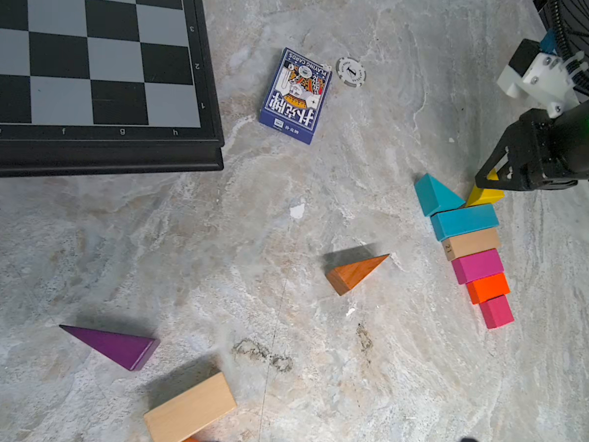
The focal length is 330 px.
Which way along the image's horizontal axis does the teal cuboid seen at (467,221) need to go to meet the purple wedge? Reply with left or right.
=> left
Given that the teal cuboid seen at (467,221) won't move, must the beige cuboid seen at (188,413) go left or right to reach it?
=> right
The beige cuboid seen at (188,413) is where the teal cuboid seen at (467,221) needs to go. Does it have to move closer to the camera or farther from the camera?
=> closer
Is the beige cuboid seen at (188,413) narrow enough for fingers limited to a 5cm opening?
=> Yes
To be at the teal cuboid seen at (467,221), must the purple wedge go farther from the camera or closer to it?
=> farther
If you start at the purple wedge and move toward the teal cuboid seen at (467,221) in the picture, do you go down or up?
=> up
In the image, to move the beige cuboid seen at (188,413) to the teal cuboid seen at (467,221), is the direction down or up?
=> up
